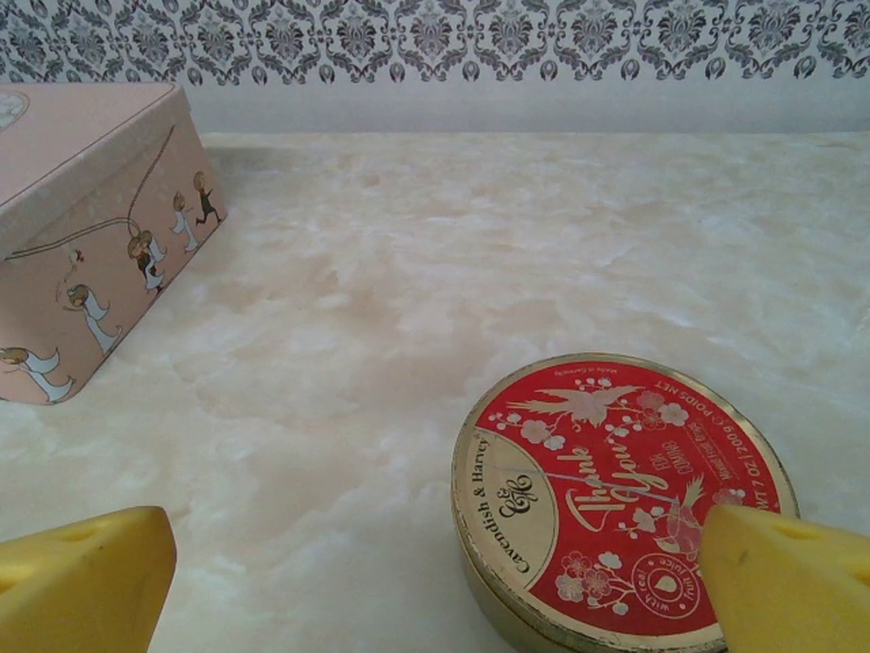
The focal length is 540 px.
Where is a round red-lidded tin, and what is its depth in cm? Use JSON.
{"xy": [593, 461], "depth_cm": 16.2}
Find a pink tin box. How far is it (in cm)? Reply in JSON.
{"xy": [110, 193], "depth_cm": 26.1}
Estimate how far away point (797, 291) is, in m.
0.270
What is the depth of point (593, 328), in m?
0.260
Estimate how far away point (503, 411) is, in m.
0.178
